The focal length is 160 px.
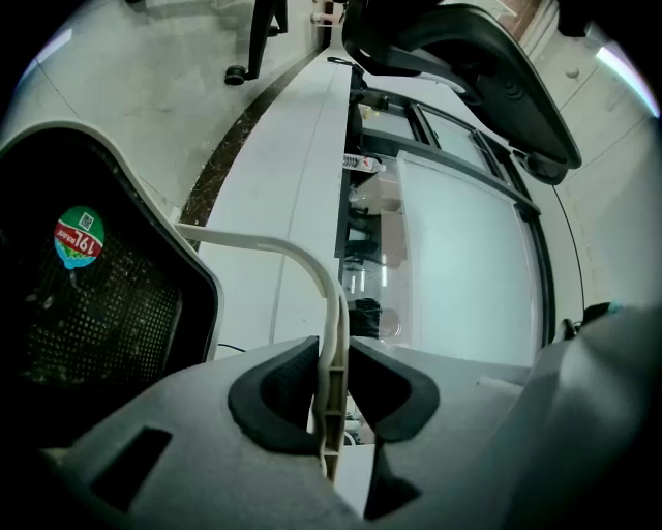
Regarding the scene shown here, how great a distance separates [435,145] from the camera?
838 mm

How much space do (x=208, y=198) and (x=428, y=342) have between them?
3.182 ft

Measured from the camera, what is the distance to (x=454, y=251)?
0.728 meters

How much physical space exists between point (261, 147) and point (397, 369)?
1.700ft

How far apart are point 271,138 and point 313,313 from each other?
1.572ft

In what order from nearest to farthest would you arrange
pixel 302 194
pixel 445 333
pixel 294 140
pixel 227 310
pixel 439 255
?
pixel 227 310 → pixel 302 194 → pixel 294 140 → pixel 445 333 → pixel 439 255

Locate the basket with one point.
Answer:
(93, 301)

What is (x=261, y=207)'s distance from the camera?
304 millimetres

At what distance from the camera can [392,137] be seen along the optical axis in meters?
0.761

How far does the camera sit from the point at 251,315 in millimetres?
253

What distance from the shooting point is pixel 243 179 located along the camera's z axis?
0.319 metres

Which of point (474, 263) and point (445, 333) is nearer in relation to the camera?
point (445, 333)

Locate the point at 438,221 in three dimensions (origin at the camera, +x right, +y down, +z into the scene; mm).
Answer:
(608, -237, 766)

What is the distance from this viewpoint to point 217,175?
0.323m

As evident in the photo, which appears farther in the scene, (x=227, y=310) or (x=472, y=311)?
(x=472, y=311)

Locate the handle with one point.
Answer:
(303, 259)

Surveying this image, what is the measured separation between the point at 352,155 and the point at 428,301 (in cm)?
79.4

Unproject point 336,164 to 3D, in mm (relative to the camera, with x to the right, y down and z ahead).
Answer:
(14, -245, 349)

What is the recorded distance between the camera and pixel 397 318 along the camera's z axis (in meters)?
0.705
